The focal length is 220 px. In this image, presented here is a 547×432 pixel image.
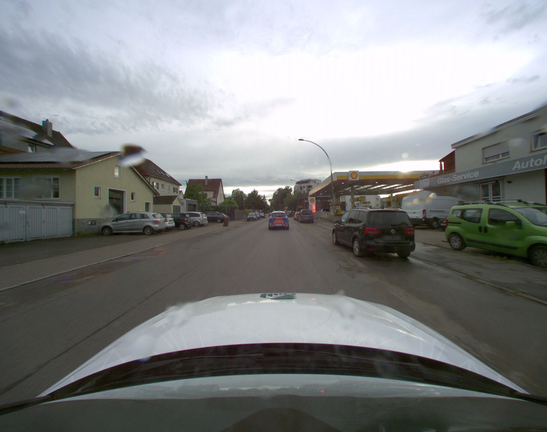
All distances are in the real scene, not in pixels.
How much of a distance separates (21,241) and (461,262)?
63.0ft

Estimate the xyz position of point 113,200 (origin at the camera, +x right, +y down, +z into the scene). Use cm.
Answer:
(-1657, -161, 2262)

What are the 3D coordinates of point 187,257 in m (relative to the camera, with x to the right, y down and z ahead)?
(-3.12, 1.49, 7.97)

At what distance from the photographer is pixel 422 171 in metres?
26.5

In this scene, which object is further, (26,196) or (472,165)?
(472,165)

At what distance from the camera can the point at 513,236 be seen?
6131mm

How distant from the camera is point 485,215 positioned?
27.4ft

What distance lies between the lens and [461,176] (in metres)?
18.2

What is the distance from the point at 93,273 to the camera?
6.27m

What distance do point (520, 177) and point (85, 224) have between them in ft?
97.7

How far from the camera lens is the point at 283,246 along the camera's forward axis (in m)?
9.43

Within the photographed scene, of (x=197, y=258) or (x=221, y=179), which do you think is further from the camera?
(x=221, y=179)

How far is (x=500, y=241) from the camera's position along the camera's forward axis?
648 cm

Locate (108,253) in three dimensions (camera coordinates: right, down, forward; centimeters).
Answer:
(-687, 153, 916)

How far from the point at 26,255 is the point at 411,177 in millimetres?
32435

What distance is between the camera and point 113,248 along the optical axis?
1018 centimetres

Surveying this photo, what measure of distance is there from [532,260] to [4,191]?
26128mm

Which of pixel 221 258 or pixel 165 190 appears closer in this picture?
pixel 221 258

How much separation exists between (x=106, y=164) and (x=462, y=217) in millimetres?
22054

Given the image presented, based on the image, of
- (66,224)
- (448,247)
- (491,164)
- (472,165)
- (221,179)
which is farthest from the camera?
(221,179)

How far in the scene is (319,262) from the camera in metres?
6.69

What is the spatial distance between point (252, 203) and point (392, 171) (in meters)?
49.5

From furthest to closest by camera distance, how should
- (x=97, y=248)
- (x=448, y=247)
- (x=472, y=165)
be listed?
(x=472, y=165) > (x=97, y=248) > (x=448, y=247)
